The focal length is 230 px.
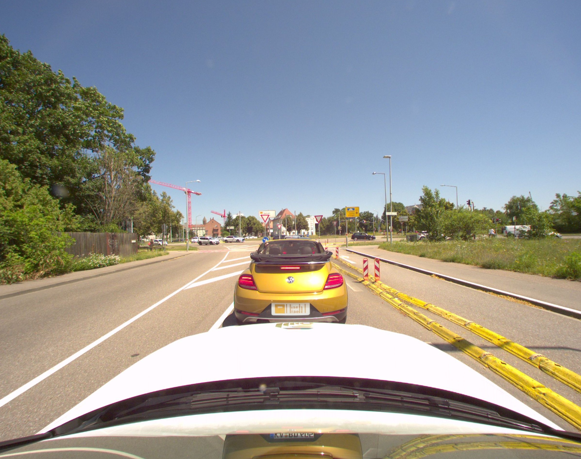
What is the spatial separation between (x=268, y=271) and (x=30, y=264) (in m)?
12.1

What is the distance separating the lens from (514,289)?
562 cm

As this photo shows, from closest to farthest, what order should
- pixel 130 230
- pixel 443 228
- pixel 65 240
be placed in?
pixel 65 240
pixel 130 230
pixel 443 228

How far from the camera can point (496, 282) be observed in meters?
6.40

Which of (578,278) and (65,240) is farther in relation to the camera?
(65,240)

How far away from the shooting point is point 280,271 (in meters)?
3.53

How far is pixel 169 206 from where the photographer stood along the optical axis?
123 ft

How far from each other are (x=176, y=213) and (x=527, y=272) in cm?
3807

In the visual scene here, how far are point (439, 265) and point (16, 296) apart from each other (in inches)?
582

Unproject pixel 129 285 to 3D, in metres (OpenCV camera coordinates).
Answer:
(-5.64, 1.93, 8.21)

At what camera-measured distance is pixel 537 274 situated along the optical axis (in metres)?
6.97

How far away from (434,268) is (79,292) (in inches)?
482

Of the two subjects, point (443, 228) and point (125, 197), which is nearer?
point (125, 197)

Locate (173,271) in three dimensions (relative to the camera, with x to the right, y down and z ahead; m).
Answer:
(-5.57, 2.00, 11.19)

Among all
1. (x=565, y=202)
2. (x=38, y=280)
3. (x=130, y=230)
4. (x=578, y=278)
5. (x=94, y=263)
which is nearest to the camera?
(x=578, y=278)

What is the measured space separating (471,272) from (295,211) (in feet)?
228

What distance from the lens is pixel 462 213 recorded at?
2230cm

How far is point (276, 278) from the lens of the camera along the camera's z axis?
3.42 meters

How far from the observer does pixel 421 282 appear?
23.3ft

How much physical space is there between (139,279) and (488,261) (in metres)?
13.3

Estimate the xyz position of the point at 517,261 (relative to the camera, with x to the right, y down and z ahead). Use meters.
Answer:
(8.04, 1.12, 8.24)

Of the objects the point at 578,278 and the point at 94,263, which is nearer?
the point at 578,278

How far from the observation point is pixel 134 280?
914 cm
